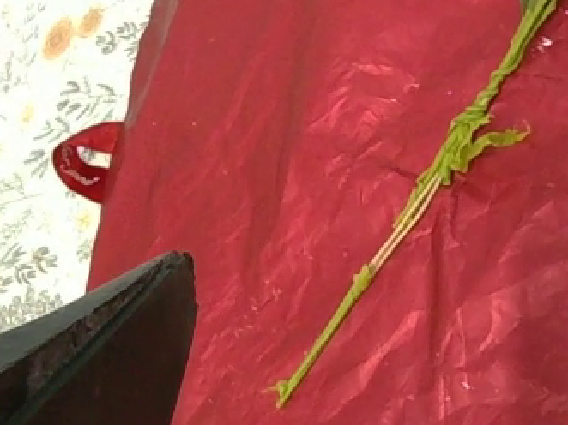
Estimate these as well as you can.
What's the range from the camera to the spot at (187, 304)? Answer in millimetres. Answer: approximately 148 millimetres
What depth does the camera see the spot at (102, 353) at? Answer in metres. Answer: approximately 0.111 metres
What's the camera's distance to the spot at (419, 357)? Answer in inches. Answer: approximately 13.0 inches
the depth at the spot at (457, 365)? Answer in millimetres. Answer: approximately 317 millimetres
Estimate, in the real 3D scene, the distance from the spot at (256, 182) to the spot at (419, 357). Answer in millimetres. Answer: approximately 145 millimetres
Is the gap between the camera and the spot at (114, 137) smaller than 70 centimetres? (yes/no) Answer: yes
